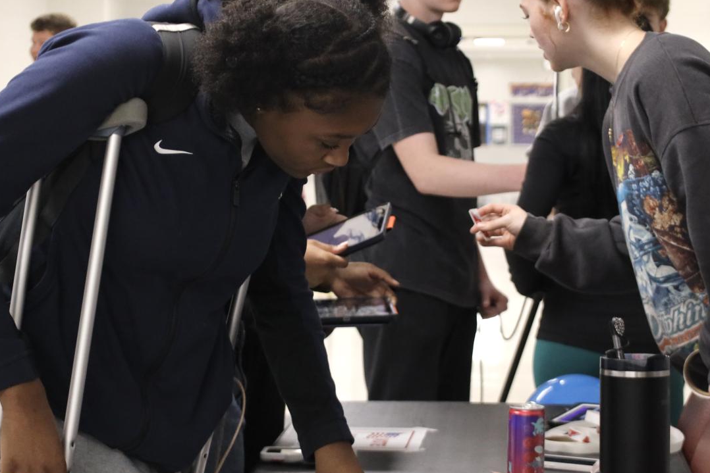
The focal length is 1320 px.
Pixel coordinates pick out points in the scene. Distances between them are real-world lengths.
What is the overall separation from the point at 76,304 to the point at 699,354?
3.54 ft

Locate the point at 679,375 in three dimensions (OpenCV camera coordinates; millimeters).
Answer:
(757, 324, 3050)

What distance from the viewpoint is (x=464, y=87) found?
10.9ft

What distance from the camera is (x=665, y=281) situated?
87.7 inches

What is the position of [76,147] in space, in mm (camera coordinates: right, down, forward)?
(-318, -102, 1512)

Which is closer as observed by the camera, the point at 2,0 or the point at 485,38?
the point at 2,0

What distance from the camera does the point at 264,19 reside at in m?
1.52

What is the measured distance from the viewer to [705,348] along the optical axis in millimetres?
2049

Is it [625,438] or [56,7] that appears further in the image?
[56,7]

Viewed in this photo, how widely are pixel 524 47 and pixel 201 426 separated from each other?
13.6m

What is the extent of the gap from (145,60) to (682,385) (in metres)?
1.99

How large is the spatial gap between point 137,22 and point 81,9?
40.1 ft

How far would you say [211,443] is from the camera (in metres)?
1.96

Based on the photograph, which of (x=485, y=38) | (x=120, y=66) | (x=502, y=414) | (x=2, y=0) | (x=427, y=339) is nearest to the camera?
(x=120, y=66)

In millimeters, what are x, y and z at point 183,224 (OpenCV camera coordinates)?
(-211, -15, 1624)

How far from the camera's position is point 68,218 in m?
1.62

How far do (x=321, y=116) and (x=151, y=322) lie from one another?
13.9 inches

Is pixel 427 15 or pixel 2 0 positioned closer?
pixel 427 15

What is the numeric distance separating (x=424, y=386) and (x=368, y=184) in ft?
1.68

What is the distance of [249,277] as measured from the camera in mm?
1945

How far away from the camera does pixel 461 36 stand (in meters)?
3.29

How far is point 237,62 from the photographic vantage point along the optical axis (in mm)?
1519

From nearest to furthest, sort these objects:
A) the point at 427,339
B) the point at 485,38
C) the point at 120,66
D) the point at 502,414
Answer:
the point at 120,66
the point at 502,414
the point at 427,339
the point at 485,38
